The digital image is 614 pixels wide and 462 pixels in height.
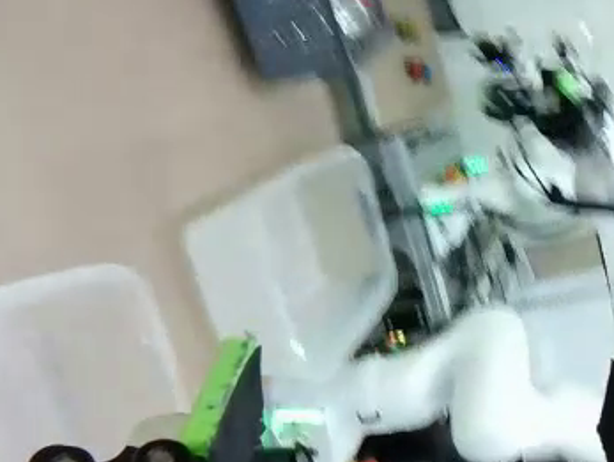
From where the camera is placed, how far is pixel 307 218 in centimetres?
92.6

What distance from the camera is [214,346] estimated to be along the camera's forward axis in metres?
0.671

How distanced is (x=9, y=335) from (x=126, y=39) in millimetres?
337

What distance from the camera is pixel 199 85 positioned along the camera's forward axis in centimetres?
74.3

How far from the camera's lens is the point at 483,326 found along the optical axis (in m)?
0.956

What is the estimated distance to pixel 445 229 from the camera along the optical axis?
1.994 meters

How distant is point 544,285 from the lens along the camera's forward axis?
2.030 metres

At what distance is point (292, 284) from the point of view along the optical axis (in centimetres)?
84.8

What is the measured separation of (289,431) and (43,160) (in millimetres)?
585

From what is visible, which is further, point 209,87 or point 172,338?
point 209,87

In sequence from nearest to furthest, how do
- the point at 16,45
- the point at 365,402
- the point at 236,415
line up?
the point at 236,415, the point at 16,45, the point at 365,402

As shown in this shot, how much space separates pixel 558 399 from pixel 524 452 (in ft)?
0.320

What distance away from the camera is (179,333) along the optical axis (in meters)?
0.629

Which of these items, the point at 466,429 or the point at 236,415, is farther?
the point at 466,429

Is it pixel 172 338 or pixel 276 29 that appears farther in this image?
pixel 276 29

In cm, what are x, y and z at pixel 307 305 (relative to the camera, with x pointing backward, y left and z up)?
(-87.5, 0.1, -10.1)

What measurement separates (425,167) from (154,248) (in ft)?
4.643

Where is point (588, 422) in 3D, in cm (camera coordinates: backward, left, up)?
(-83.4, -39.6, -28.1)

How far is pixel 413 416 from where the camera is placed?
2.953 feet

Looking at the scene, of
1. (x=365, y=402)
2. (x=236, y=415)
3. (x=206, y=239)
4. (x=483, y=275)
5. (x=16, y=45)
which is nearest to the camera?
(x=236, y=415)

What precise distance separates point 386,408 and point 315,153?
402 millimetres

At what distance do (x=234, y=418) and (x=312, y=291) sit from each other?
770 mm

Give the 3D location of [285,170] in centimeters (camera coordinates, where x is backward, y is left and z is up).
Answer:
(-89.9, 3.1, 8.4)
